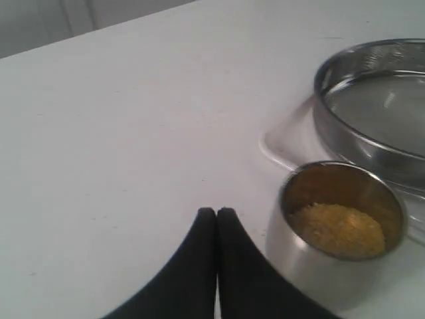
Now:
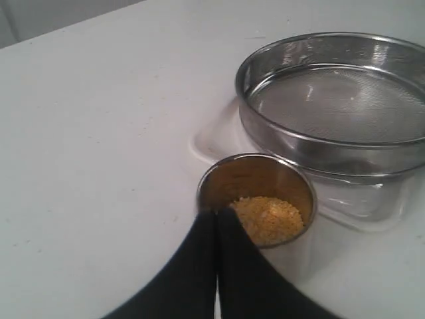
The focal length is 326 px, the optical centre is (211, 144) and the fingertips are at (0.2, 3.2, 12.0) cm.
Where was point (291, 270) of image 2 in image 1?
[368, 285]
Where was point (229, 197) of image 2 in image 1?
[303, 202]
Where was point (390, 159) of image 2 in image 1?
out of view
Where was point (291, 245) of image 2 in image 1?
[377, 262]
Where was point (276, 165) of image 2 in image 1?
[366, 178]
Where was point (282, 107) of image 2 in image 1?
[359, 113]
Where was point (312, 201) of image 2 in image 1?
[402, 220]
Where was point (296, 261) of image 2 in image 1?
[374, 278]
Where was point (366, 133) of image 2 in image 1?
out of view
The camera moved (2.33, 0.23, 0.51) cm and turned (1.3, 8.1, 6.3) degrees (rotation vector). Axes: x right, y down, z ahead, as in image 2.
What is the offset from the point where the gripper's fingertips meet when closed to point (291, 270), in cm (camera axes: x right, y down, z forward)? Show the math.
Same point in image 1: (368, 285)
Lens distortion: small
Without the rotation = (368, 285) rotated by (-1.3, -8.1, -6.3) degrees = (330, 271)
Shift in x = 330 - 291 = 39 px
Pixels from centre = 330 - 211 = 119 px
Depth = (focal length * move right - pixels from centre * move ahead) / shift = (326 * 2.33 - 119 * 0.51) / 39 = (759.58 - 60.69) / 39 = 698.89 / 39 = 17.9 cm
Right of the camera ~ 4.3 cm
Down from the camera ~ 6.8 cm
From the fingertips = (right, down, depth) - fingertips = (4.3, 6.8, 17.9) - (0.2, 3.2, 12.0) = (4.1, 3.6, 5.9) cm
If I closed now, would that point be between the fingertips? no
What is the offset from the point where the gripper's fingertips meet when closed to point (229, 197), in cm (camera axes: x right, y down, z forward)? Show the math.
Same point in image 1: (303, 202)
Lens distortion: small
Without the rotation = (303, 202) rotated by (-1.3, -8.1, -6.3) degrees = (261, 200)
Shift in x = 261 - 229 = 32 px
Pixels from centre = 261 - 211 = 50 px
Depth = (focal length * move right - pixels from centre * move ahead) / shift = (326 * 2.33 - 50 * 0.51) / 32 = (759.58 - 25.5) / 32 = 734.08 / 32 = 22.9 cm
Right of the camera = (x - centre x) * depth / focal length = (229 - 211) * 22.9 / 326 = 1.3 cm
Down from the camera = (y - centre y) * depth / focal length = (197 - 144) * 22.9 / 326 = 3.7 cm
From the fingertips = (right, down, depth) - fingertips = (1.3, 3.7, 22.9) - (0.2, 3.2, 12.0) = (1.1, 0.5, 10.9) cm
If I closed now, would that point be between the fingertips? no
